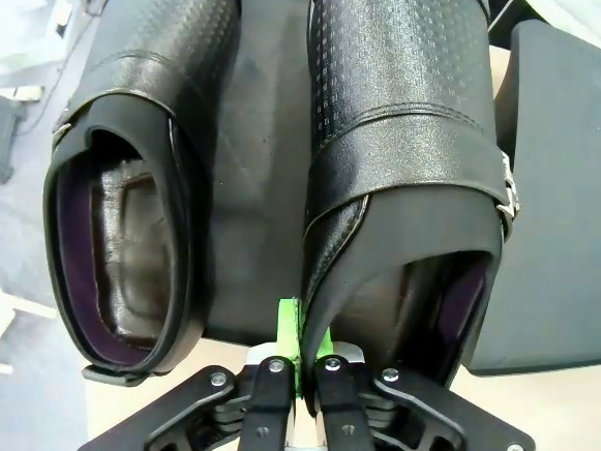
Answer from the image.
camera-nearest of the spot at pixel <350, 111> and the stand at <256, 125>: spot at pixel <350, 111>
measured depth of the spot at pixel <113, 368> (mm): 133
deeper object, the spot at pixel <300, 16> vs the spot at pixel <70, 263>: spot at pixel <300, 16>
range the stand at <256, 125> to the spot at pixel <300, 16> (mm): 71
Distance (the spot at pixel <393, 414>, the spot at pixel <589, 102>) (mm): 254
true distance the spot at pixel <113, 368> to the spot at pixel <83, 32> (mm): 1575
